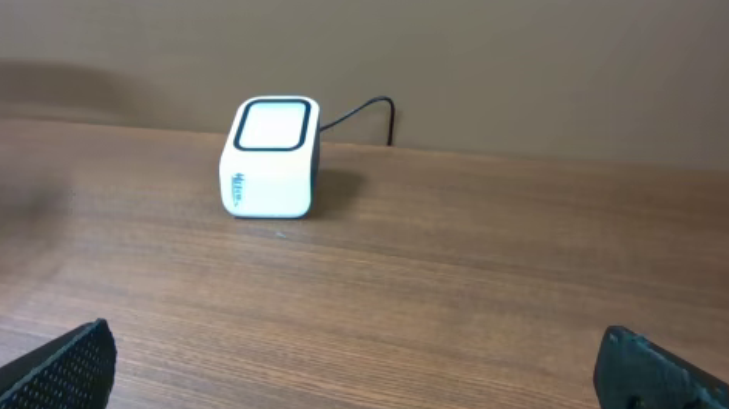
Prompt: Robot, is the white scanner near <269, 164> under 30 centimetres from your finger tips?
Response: Nope

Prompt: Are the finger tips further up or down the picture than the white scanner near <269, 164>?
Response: Down

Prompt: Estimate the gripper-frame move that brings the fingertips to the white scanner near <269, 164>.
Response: 8.4 centimetres left, 12.6 centimetres down, 36.1 centimetres forward

